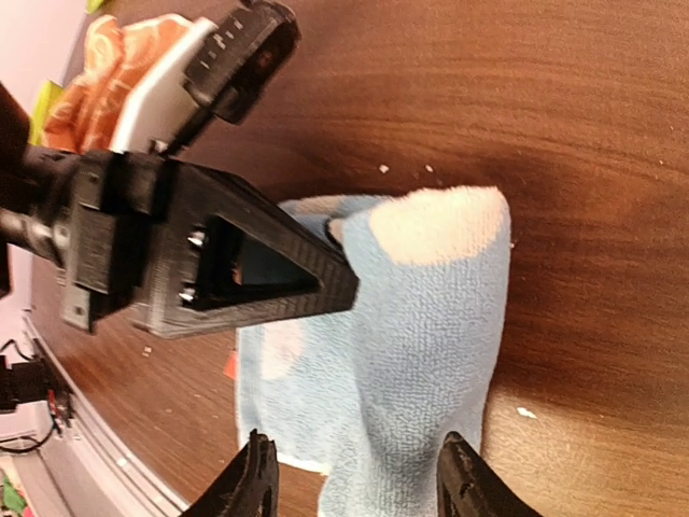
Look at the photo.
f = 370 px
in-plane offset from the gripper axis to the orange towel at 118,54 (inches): 10.2 to the left and 6.7 up
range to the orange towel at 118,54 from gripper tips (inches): 17.2
